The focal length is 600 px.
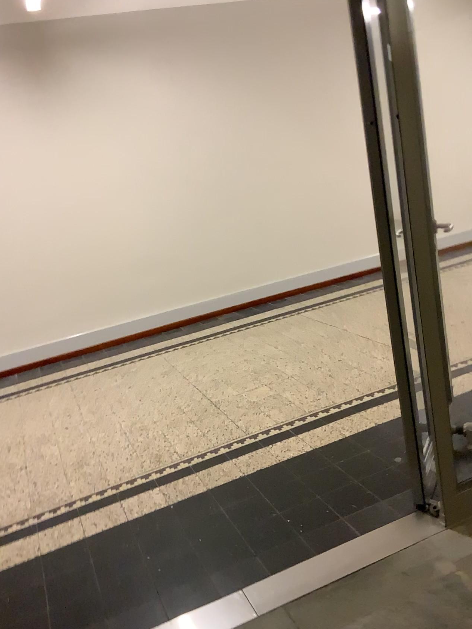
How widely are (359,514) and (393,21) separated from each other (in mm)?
1868

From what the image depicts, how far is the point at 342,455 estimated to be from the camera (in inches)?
118

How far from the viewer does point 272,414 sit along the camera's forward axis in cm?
364

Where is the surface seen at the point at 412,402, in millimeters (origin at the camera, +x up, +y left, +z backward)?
(-364, -727, -2448)

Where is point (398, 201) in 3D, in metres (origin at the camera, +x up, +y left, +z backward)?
(0.39, -0.56, -2.05)

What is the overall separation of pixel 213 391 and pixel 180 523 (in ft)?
5.03

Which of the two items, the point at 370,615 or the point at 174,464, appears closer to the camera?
the point at 370,615

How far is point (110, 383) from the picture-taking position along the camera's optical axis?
4842 millimetres

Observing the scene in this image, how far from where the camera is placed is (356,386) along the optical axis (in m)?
3.80

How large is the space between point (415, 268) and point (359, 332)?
107 inches

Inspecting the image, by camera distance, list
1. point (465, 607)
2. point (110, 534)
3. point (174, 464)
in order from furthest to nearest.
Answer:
point (174, 464), point (110, 534), point (465, 607)

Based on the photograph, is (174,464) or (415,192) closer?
(415,192)

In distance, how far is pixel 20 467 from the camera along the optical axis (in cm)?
365

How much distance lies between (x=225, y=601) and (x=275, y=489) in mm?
709

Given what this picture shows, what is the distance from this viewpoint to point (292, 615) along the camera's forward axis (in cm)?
203

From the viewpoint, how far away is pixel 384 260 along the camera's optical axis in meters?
2.19

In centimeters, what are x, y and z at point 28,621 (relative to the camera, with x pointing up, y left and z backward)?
(-115, 78, -226)

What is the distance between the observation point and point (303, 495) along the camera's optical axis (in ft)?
8.89

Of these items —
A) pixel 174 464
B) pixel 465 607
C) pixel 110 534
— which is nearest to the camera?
pixel 465 607

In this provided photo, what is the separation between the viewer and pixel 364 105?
6.81 ft

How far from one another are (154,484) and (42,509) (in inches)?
23.1

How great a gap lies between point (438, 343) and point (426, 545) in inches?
29.6
